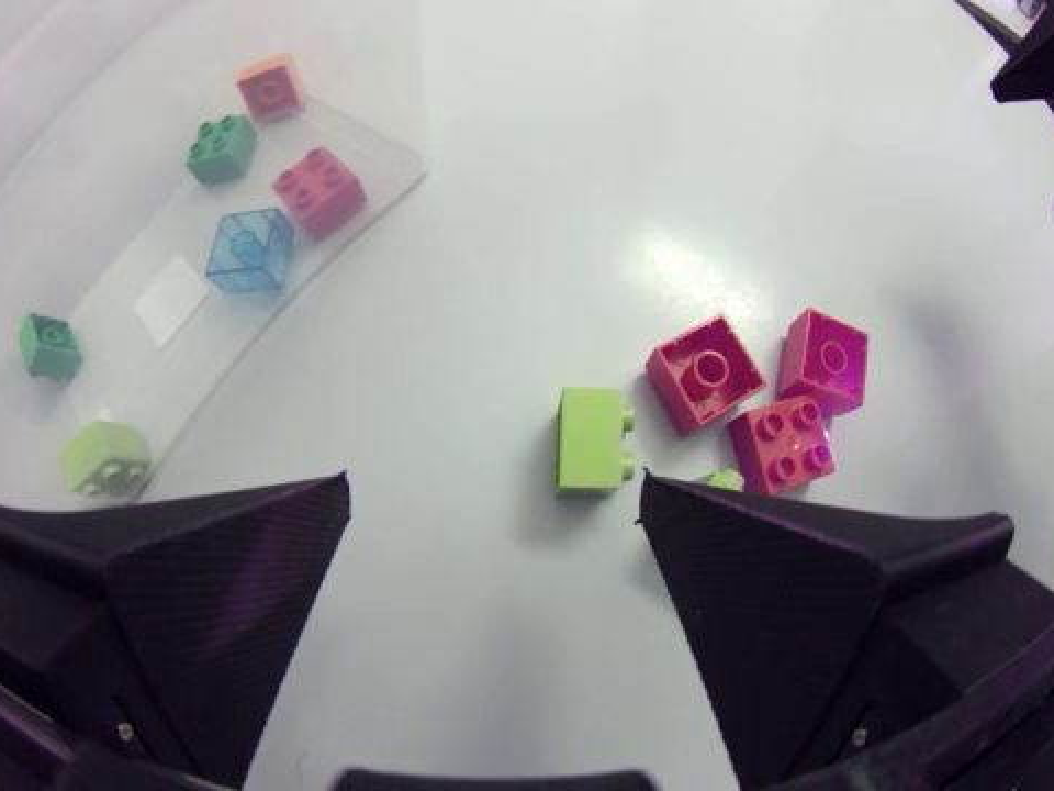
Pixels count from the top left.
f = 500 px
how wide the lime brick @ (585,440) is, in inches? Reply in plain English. The span of the lime brick @ (585,440) from edge to edge is 0.8 in.
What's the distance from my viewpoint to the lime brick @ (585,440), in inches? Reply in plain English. From where the picture was taken, the lime brick @ (585,440) is about 5.8 in away.
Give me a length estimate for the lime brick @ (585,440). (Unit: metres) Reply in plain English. Tip to tip, the lime brick @ (585,440) measures about 0.033 m.
